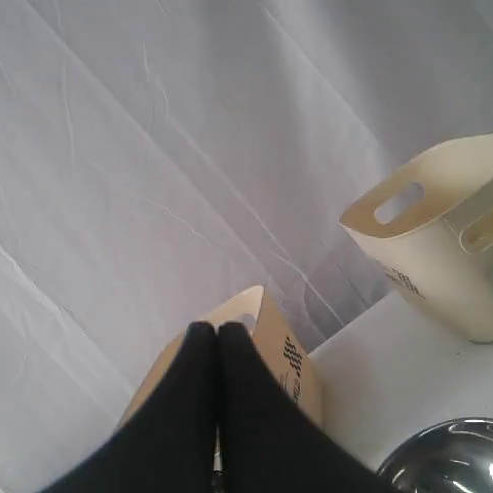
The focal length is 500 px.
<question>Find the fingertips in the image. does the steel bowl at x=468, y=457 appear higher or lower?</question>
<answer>lower</answer>
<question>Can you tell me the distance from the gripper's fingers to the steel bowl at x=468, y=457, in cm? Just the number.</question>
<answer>29.5</answer>
